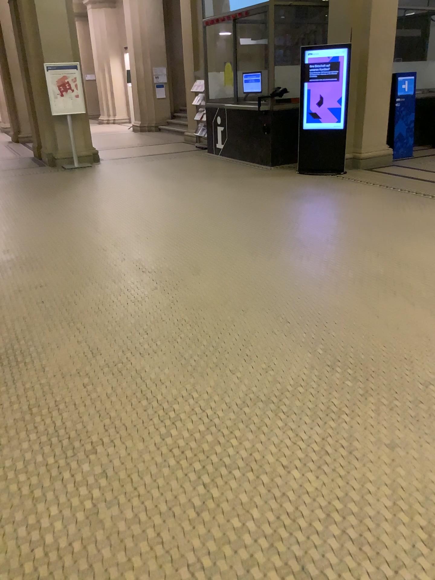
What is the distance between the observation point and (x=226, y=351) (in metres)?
2.76

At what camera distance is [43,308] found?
340 centimetres

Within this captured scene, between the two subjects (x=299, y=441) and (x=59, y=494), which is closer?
(x=59, y=494)

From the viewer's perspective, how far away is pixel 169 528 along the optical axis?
5.49 feet

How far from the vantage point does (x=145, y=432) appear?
214 centimetres

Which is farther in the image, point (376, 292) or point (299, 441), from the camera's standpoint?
point (376, 292)

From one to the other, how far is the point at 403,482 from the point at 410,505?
0.34 feet

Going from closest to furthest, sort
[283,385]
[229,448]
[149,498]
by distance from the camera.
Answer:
1. [149,498]
2. [229,448]
3. [283,385]

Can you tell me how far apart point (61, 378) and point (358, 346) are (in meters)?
1.65

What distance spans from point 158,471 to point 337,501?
70 centimetres

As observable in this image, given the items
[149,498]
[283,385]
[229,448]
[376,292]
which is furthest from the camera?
[376,292]

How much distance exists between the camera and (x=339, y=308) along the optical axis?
318cm

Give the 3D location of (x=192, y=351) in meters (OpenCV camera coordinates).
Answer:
(-0.14, 0.39, 2.78)

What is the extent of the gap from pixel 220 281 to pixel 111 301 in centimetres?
83

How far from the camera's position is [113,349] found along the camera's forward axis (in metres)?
2.84

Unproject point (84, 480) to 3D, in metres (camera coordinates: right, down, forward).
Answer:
(-0.52, 0.78, 1.89)

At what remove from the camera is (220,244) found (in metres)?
4.49

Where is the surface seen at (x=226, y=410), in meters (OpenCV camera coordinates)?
(0.05, 0.60, 2.26)

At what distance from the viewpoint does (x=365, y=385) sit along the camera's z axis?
239 cm

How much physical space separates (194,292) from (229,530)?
80.3 inches

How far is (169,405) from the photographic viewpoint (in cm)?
232

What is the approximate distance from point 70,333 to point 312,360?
1.52 m
